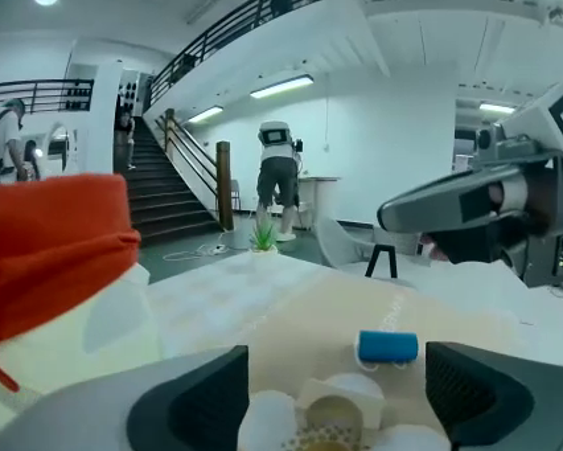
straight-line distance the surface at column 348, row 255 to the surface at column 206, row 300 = 833 mm
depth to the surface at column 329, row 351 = 189 mm
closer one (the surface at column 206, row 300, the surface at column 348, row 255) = the surface at column 206, row 300
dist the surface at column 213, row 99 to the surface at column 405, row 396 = 5049 mm
